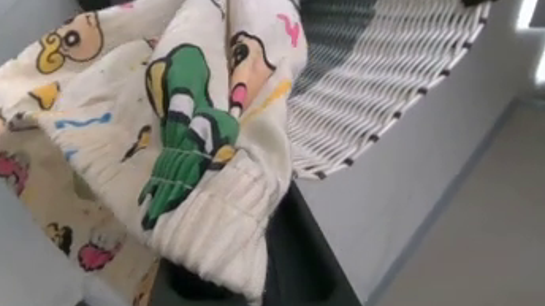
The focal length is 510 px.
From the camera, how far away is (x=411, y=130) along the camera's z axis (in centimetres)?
124.2

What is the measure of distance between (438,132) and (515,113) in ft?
0.785

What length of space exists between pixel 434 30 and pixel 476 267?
2.516 ft

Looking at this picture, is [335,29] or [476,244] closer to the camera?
[335,29]

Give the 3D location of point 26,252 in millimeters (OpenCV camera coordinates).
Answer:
(-413, 168, 807)

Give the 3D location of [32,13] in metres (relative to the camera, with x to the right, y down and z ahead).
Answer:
(-0.364, -0.214, 0.734)

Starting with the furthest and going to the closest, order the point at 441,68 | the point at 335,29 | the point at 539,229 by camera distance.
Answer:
the point at 539,229 → the point at 335,29 → the point at 441,68

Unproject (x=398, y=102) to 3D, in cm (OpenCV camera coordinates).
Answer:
(12.4, -5.1, 54.5)

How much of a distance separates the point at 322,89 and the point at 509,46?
92.1 cm

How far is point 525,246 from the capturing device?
3.868 feet

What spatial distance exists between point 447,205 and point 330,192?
13.86 inches

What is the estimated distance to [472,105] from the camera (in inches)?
52.89

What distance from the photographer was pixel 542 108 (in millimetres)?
1362

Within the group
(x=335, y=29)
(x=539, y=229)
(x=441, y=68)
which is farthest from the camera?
(x=539, y=229)

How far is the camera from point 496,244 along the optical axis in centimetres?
121.0

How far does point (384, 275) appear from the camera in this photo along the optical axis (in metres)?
1.287

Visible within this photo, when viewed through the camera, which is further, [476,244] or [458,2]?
[476,244]

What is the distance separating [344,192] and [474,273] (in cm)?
33.0

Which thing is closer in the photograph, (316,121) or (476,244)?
(316,121)

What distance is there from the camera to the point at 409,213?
1.293 meters

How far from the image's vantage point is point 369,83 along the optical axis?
0.599 metres

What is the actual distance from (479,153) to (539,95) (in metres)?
0.210

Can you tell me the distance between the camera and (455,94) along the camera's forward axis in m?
1.303
